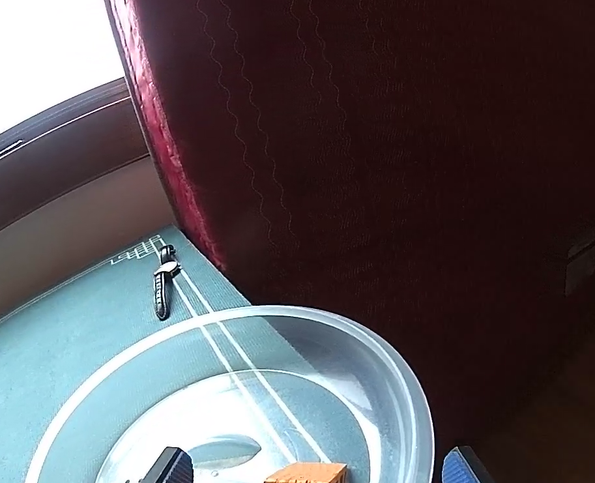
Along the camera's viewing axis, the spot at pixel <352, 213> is 0.52m out.
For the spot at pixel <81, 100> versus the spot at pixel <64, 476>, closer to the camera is the spot at pixel <64, 476>.
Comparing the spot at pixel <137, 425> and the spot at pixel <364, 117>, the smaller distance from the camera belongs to the spot at pixel <137, 425>.
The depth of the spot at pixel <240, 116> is 0.44m.
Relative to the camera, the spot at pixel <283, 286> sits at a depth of 0.50m.
